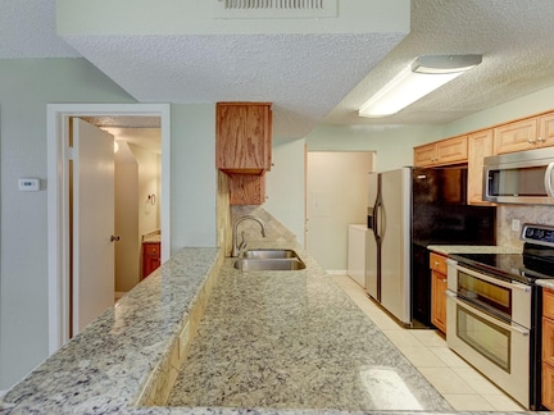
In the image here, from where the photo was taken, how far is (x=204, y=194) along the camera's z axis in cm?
216

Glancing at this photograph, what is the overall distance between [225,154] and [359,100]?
164 centimetres

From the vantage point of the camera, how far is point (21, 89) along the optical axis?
6.68 feet

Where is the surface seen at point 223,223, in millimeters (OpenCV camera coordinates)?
(-427, 121, 2552)

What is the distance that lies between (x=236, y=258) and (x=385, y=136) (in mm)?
2880

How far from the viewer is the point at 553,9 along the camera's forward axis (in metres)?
1.62

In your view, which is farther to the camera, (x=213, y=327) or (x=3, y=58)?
(x=3, y=58)

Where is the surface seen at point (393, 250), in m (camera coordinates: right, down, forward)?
(1.26, 0.47, 3.77)

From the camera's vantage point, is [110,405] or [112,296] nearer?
[110,405]

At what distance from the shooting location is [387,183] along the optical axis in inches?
149

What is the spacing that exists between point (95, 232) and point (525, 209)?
12.1 feet

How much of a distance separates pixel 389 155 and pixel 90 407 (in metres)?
4.47

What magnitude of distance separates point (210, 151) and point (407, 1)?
1368mm

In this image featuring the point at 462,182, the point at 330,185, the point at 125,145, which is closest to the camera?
the point at 462,182

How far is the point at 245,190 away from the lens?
327cm

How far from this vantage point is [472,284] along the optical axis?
8.90 ft

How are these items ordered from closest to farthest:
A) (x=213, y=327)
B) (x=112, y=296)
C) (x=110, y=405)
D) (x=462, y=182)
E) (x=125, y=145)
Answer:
(x=110, y=405) → (x=213, y=327) → (x=112, y=296) → (x=462, y=182) → (x=125, y=145)

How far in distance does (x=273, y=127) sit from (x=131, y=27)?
1.79m

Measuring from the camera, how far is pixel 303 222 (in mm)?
3850

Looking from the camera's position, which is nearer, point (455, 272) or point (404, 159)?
point (455, 272)

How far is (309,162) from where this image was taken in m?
5.78

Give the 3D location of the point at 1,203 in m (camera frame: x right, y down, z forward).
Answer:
(-1.82, -0.03, 2.03)

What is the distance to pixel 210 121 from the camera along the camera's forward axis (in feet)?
6.96
